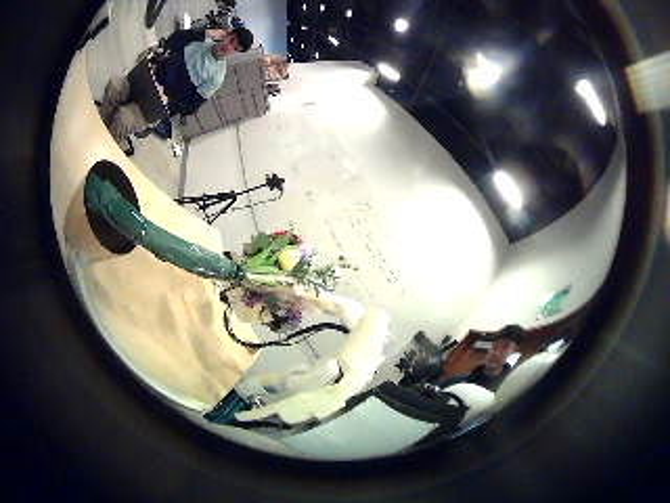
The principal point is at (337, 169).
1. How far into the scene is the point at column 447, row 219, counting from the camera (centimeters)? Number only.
157
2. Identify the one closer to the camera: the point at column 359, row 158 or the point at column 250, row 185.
point at column 250, row 185
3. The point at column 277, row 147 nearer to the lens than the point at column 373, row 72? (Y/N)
Y
